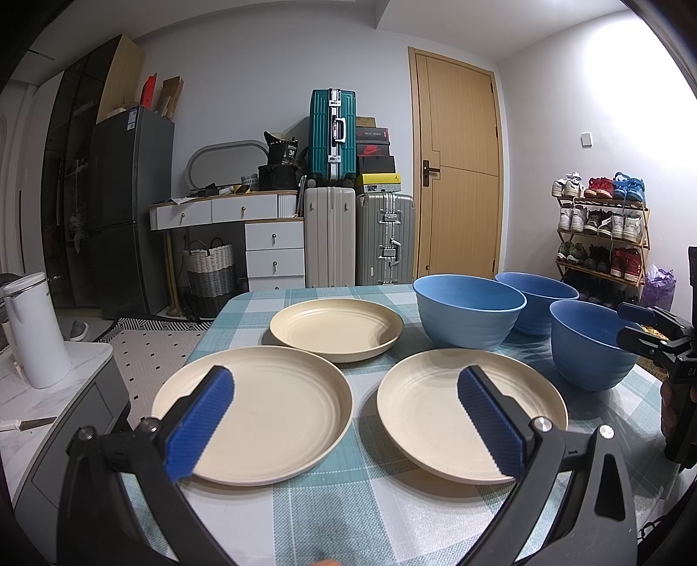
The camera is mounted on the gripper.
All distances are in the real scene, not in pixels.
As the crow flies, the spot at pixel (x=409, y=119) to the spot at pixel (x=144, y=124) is 1.96 metres.
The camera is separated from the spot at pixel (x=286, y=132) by 1.70 metres.
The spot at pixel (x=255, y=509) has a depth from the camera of 0.14 metres.
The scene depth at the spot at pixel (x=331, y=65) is 1.57 metres.
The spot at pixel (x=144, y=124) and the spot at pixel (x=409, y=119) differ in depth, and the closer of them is the spot at pixel (x=144, y=124).
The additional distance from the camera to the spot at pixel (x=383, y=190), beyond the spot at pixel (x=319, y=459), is 1.42 metres.
